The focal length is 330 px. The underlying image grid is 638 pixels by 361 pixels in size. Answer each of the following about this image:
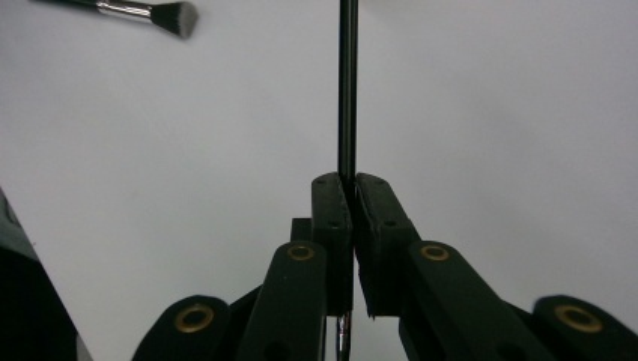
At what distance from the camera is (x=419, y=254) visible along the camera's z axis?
0.070m

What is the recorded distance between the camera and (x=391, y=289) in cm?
7.6

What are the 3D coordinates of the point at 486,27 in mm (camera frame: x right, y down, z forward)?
(122, -110, 235)

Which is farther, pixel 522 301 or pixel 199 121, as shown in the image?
pixel 199 121

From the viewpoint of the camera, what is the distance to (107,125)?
234 mm

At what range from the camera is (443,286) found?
60mm

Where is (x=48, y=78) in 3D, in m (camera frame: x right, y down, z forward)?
(-0.205, -0.076, 0.247)

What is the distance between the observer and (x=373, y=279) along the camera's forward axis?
7.6 centimetres

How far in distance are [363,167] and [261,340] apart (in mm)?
172

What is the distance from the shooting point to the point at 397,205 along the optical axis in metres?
0.086

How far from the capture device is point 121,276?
8.11 inches

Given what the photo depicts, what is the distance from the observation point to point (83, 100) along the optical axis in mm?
240

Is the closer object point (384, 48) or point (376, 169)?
point (376, 169)

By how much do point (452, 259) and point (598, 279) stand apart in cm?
18.5

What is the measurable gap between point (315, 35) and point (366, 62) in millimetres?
44

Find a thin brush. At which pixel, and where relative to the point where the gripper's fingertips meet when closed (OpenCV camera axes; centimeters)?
[346,91], offset (-0.1, -3.0, -2.5)
